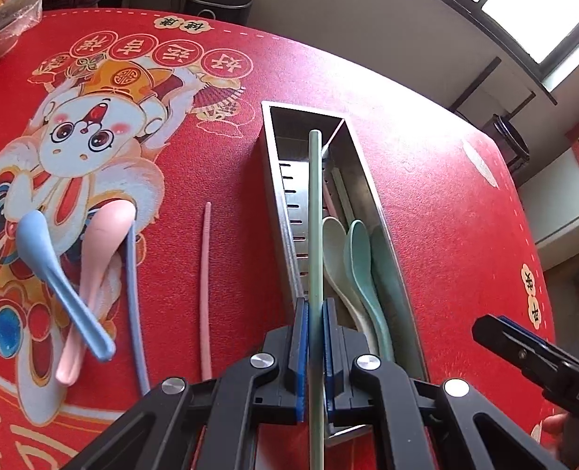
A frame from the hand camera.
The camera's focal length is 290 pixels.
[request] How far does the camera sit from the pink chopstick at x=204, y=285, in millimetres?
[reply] 197
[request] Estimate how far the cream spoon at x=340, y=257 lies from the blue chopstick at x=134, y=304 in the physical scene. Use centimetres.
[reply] 15.8
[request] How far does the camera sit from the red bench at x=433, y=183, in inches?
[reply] 13.9
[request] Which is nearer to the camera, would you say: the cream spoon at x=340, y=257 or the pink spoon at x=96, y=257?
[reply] pink spoon
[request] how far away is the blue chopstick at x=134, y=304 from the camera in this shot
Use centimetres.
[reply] 17.3
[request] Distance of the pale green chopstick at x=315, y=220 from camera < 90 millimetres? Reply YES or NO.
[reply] NO
